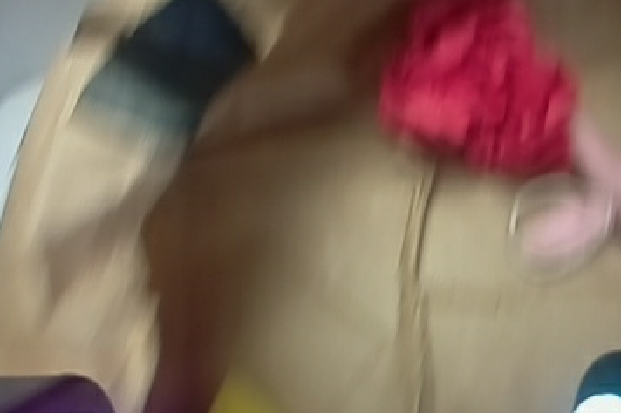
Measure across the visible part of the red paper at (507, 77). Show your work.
Real span ≈ 5.7 cm
Edges: (386, 57), (574, 88)
Apparent span = √((574 − 386)² + (88 − 57)²) = 191 px
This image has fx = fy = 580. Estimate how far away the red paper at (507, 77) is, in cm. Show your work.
Depth = focal length × real span / apparent span = 580 × 5.7 / 191 = 17.3 cm
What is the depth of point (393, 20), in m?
0.19
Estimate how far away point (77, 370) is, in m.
0.11
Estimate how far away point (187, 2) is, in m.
0.12
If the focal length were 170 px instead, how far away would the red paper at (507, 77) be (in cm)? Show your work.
Depth = focal length × real span / apparent span = 170 × 5.7 / 191 = 5.1 cm
